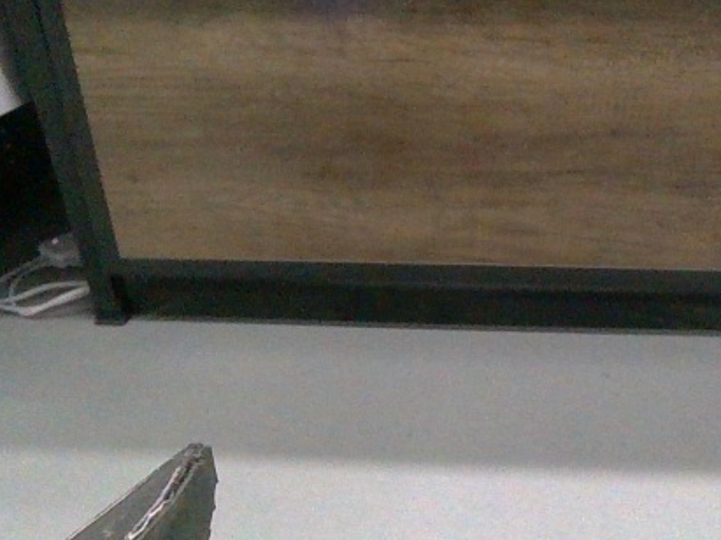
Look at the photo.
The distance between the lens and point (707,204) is 35 in.
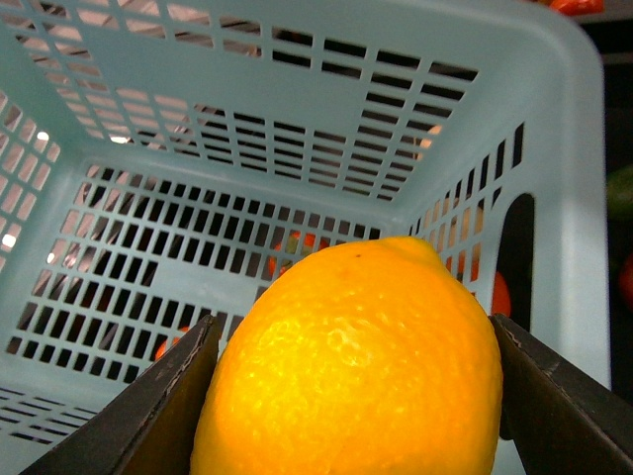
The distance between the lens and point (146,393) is 3 in.
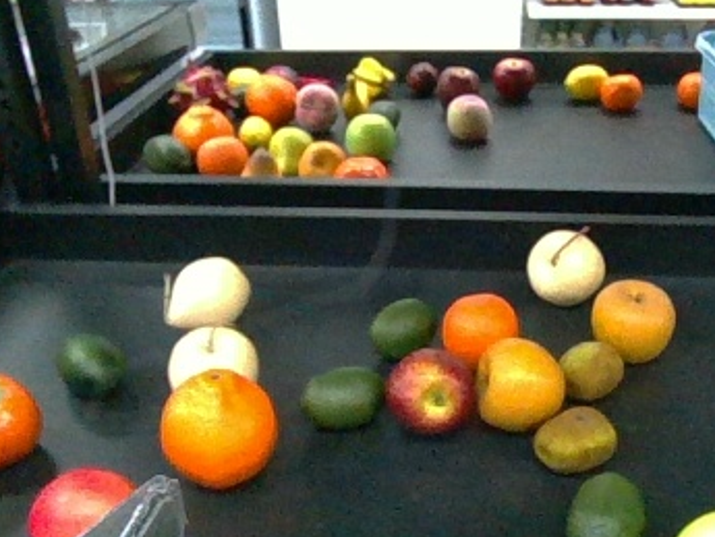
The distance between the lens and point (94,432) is 32 in.
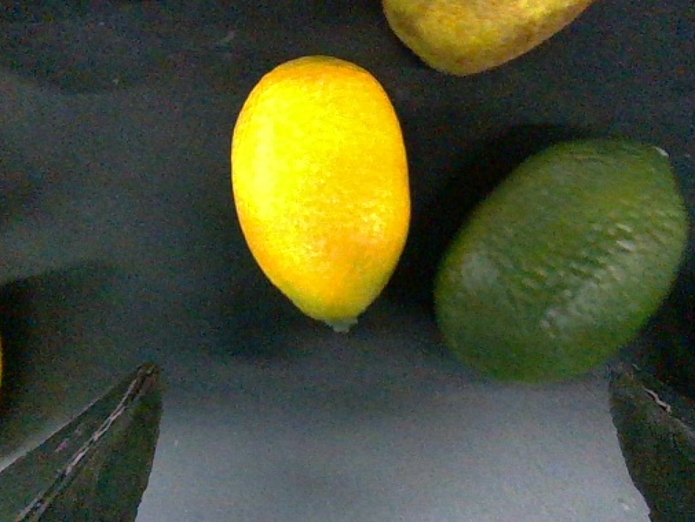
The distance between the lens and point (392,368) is 8 in.
